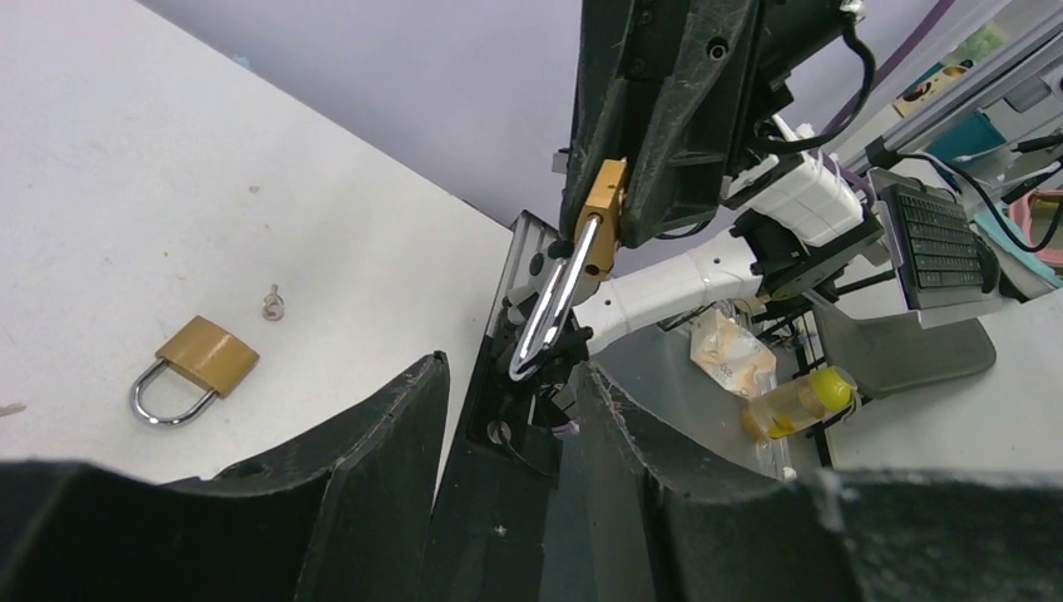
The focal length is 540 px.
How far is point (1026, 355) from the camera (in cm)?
201.9
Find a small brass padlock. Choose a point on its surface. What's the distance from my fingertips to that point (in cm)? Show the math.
Where the fingertips would meet: at (510, 369), depth ≈ 14.9 cm
Small brass padlock: at (208, 356), depth ≈ 47.5 cm
Ahead = object depth - fingertip depth = 47.5 - 14.9 = 32.6 cm
Right of the fingertips ≈ -27.7 cm
Down from the fingertips ≈ 2.6 cm
Distance = sqrt(ahead^2 + right^2 + down^2) = sqrt(32.6^2 + (-27.7)^2 + 2.6^2) = 42.9 cm
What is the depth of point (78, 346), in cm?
44.1
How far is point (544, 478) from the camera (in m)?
0.624
